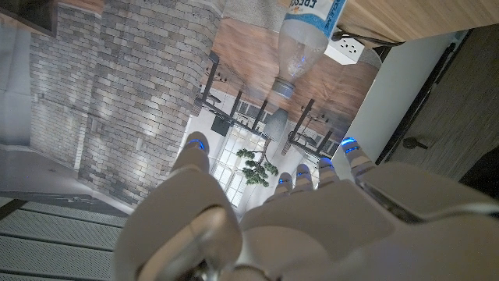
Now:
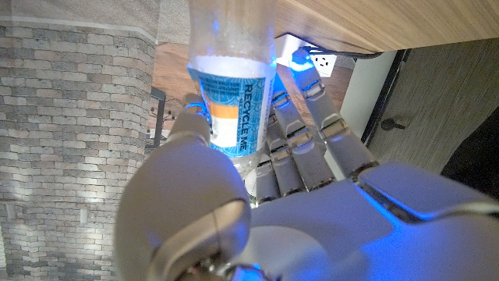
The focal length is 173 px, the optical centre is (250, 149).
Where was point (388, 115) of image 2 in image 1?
[411, 134]
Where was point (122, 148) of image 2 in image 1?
[179, 96]
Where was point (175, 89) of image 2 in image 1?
[227, 56]
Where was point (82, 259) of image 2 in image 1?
[128, 181]
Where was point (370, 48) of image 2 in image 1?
[392, 37]
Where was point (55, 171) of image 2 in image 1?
[130, 101]
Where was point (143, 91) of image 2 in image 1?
[203, 53]
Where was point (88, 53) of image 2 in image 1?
[173, 16]
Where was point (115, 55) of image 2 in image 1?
[190, 21]
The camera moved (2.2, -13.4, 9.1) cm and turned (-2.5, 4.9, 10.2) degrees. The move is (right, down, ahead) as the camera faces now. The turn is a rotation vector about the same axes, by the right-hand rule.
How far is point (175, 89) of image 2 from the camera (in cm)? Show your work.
Match in image 1: (227, 56)
Lens distortion: small, but non-square pixels can throw off triangulation
Depth ~ 43.8 cm
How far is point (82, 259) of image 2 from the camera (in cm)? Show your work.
Match in image 1: (128, 181)
Lens distortion: small, but non-square pixels can throw off triangulation
Depth ~ 50.9 cm
